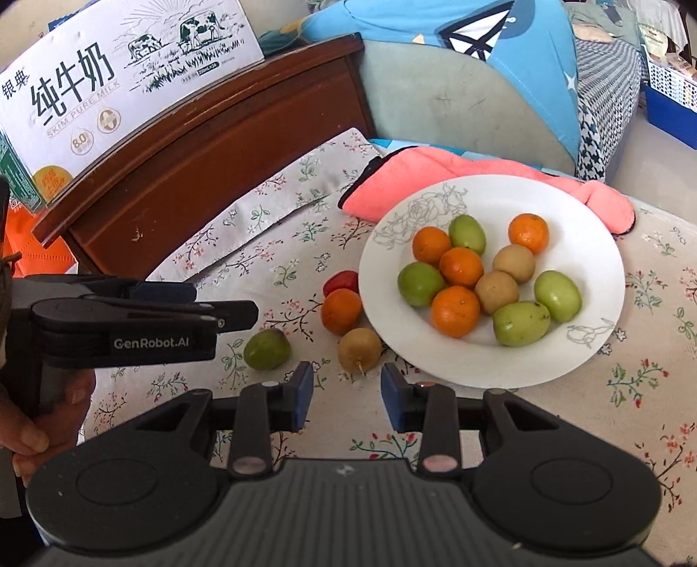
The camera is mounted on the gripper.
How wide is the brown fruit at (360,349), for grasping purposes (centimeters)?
Approx. 3 centimeters
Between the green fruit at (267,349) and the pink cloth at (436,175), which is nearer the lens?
The green fruit
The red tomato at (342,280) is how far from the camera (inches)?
Approx. 10 inches
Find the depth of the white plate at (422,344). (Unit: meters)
Approx. 0.20 meters
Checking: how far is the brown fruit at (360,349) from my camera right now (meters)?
Approx. 0.20 meters
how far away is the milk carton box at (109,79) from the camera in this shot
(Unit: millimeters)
Approx. 242 millimeters
